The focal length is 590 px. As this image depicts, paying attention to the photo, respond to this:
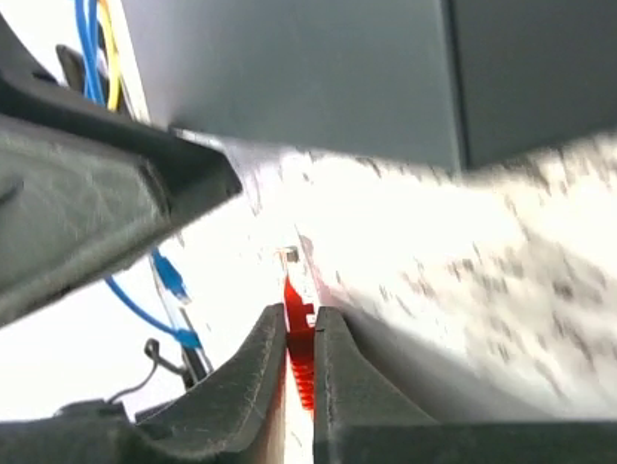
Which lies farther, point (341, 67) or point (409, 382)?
point (409, 382)

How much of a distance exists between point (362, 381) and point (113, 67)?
0.425 m

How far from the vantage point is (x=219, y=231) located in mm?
265

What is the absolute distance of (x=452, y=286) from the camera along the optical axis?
0.312 ft

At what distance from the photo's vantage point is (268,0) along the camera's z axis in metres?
0.065

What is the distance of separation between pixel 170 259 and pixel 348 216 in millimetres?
345

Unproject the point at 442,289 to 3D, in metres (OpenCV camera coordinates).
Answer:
(0.023, 0.010, 0.098)

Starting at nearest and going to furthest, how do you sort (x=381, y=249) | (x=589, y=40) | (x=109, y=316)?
(x=589, y=40) → (x=381, y=249) → (x=109, y=316)

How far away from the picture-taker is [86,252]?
132 millimetres

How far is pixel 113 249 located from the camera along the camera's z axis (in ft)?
0.427

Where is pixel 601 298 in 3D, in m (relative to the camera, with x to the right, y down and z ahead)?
(0.034, 0.008, 0.066)

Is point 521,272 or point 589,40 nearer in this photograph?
point 589,40

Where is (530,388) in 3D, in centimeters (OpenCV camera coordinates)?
(3.2, 2.3, 8.2)

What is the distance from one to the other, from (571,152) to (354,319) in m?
0.083

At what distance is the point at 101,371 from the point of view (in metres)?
0.764

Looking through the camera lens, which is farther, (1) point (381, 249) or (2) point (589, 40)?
(1) point (381, 249)

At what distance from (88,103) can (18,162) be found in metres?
0.042

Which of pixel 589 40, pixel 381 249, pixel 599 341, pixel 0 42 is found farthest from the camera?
pixel 0 42

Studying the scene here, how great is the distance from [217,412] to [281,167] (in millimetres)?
89

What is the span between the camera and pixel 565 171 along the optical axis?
2.60 inches

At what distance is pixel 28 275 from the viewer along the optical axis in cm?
14.0

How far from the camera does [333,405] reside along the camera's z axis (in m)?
0.084

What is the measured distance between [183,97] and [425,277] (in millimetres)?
65
